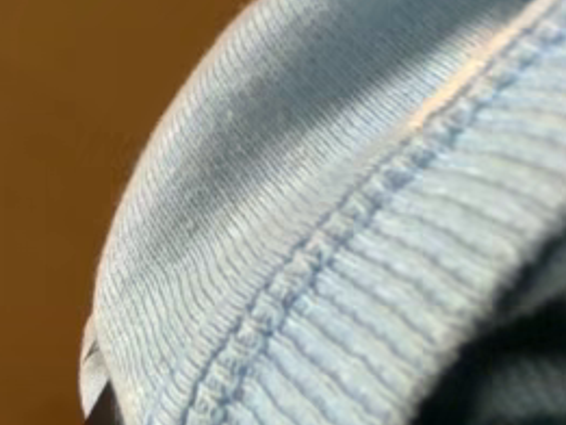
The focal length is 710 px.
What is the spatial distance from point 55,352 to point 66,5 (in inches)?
13.51

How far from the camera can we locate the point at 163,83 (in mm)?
292

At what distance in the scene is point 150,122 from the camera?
0.312 meters

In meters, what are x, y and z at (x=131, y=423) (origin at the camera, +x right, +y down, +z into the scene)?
(-0.015, 0.021, 0.071)

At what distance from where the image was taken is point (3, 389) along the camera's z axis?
62.5 centimetres

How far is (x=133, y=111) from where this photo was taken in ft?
1.007

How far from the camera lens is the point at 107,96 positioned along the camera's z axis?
30.1cm

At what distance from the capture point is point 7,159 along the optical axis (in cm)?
33.8

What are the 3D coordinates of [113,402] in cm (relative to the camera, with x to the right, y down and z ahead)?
(-1.9, 2.1, 7.8)

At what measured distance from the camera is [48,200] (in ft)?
1.193

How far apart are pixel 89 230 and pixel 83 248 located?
20 mm

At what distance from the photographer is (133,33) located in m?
0.271

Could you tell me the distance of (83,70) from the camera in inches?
11.38

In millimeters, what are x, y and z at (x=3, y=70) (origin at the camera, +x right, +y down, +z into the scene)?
(-122, -61, 291)
